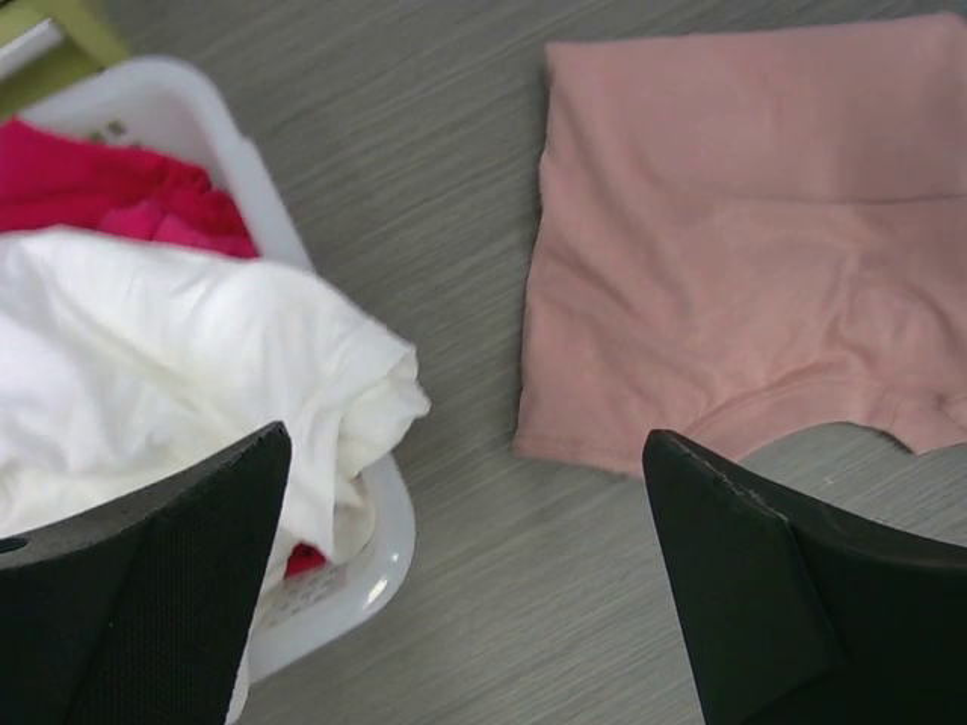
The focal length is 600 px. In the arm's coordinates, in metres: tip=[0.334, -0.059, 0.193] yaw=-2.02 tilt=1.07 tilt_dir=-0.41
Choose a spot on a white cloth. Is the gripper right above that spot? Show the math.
White cloth: at (148, 355)
Spot straight below the gripper: (501, 462)
Error right in the image ≈ -0.130 m
Error up in the image ≈ 0.037 m
Image right, in the arm's axes = (cos(yaw), sin(yaw)) = (cos(-2.02), sin(-2.02)) = (-0.434, -0.901)
Image up, in the arm's axes = (-sin(yaw), cos(yaw)) = (0.901, -0.434)
Move = error right · image right + error up · image up = -0.130 · (-0.434, -0.901) + 0.037 · (0.901, -0.434) = (0.090, 0.101) m
New position = tip + move = (0.334, -0.059) + (0.090, 0.101) = (0.424, 0.042) m
Distance to move = √(0.090² + 0.101²) = 0.135 m
Lined up (within 0.02 m)? 0.135 ≥ 0.02, so no
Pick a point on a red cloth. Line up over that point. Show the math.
Red cloth: at (145, 195)
Spot straight below the gripper: (501, 462)
Error right in the image ≈ -0.167 m
Error up in the image ≈ 0.125 m
Image right, in the arm's axes = (cos(yaw), sin(yaw)) = (cos(-2.02), sin(-2.02)) = (-0.434, -0.901)
Image up, in the arm's axes = (-sin(yaw), cos(yaw)) = (0.901, -0.434)
Move = error right · image right + error up · image up = -0.167 · (-0.434, -0.901) + 0.125 · (0.901, -0.434) = (0.185, 0.096) m
New position = tip + move = (0.334, -0.059) + (0.185, 0.096) = (0.519, 0.037) m
Distance to move = √(0.185² + 0.096²) = 0.208 m
Lined up before the move (within 0.02 m)? 0.208 ≥ 0.02, so no
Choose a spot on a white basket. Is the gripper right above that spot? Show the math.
White basket: at (159, 104)
Spot straight below the gripper: (501, 462)
Error right in the image ≈ -0.152 m
Error up in the image ≈ 0.160 m
Image right, in the arm's axes = (cos(yaw), sin(yaw)) = (cos(-2.02), sin(-2.02)) = (-0.434, -0.901)
Image up, in the arm's axes = (-sin(yaw), cos(yaw)) = (0.901, -0.434)
Move = error right · image right + error up · image up = -0.152 · (-0.434, -0.901) + 0.160 · (0.901, -0.434) = (0.210, 0.068) m
New position = tip + move = (0.334, -0.059) + (0.210, 0.068) = (0.544, 0.009) m
Distance to move = √(0.210² + 0.068²) = 0.221 m
Lined up (within 0.02 m)? 0.221 ≥ 0.02, so no
